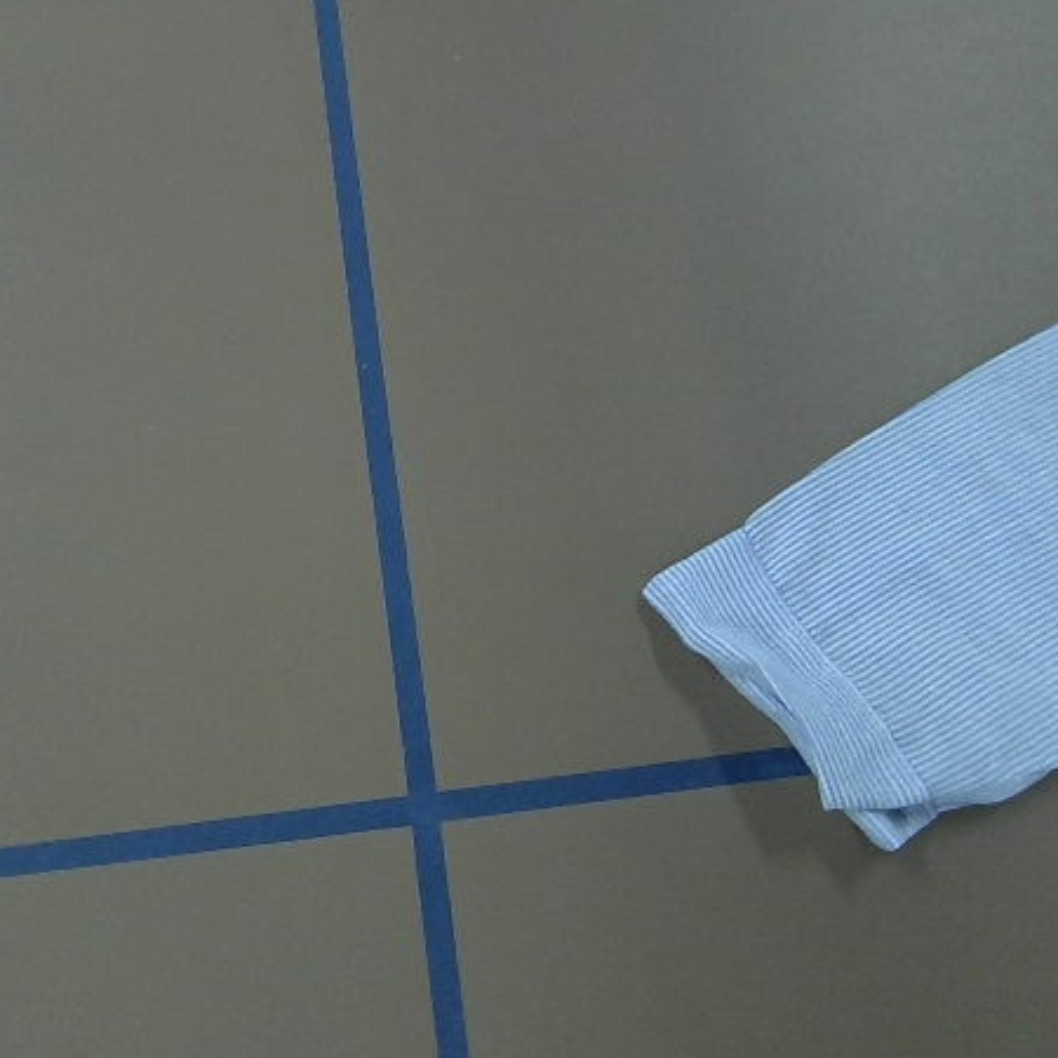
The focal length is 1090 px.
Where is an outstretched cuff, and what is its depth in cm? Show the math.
Position in the image: (817, 682)
Endpoints: (690, 557), (901, 842)
Apparent size = √((901 - 690)² + (842 - 557)²) = 355 px
Physical size ≈ 11.3 cm
Depth = focal length × physical size / apparent size = 1090 × 11.3 / 355 = 34.7 cm
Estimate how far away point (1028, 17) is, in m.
0.447
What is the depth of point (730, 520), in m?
0.397
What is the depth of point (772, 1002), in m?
0.354
